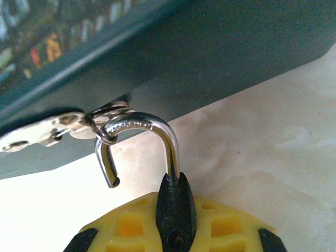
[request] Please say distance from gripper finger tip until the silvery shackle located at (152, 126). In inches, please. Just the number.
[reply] 1.6
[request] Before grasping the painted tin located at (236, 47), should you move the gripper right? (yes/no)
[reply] yes
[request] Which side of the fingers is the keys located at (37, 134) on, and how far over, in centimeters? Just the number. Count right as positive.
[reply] -4.2
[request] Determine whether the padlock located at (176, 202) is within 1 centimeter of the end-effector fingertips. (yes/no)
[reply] no
